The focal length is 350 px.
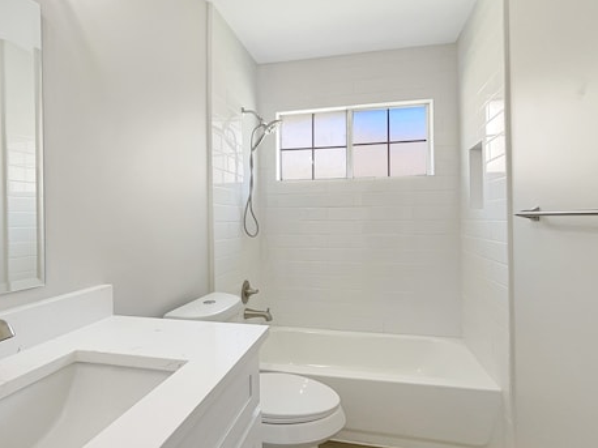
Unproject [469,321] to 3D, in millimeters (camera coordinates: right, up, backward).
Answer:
(1097, -630, -2306)

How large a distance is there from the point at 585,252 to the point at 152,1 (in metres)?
1.88

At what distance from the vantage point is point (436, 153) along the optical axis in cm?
253

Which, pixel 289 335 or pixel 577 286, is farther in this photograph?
pixel 289 335

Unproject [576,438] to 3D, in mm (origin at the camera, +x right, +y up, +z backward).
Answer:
(894, -690, -1170)

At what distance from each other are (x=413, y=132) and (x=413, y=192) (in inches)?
18.7

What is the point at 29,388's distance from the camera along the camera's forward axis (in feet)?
2.39

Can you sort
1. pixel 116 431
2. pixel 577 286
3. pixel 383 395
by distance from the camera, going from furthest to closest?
pixel 383 395
pixel 577 286
pixel 116 431

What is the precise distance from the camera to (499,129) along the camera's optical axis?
1.74m

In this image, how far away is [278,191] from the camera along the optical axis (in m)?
2.79

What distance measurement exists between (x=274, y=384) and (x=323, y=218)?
1359 mm

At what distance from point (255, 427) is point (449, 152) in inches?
87.3

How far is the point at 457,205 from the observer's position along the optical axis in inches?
98.2

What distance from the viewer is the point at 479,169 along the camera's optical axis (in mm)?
2256

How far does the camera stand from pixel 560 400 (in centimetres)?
126

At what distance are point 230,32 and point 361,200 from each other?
147 cm

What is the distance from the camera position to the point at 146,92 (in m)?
1.42

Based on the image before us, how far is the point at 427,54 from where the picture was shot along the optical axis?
99.1 inches

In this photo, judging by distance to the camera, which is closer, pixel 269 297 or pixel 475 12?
pixel 475 12

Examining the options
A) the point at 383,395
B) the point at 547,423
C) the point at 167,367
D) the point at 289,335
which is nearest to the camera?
the point at 167,367

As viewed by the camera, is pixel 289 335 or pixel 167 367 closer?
pixel 167 367

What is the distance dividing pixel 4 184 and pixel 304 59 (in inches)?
92.4

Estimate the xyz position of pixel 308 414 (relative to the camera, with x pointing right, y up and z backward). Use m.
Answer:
(0.04, -0.76, -1.41)
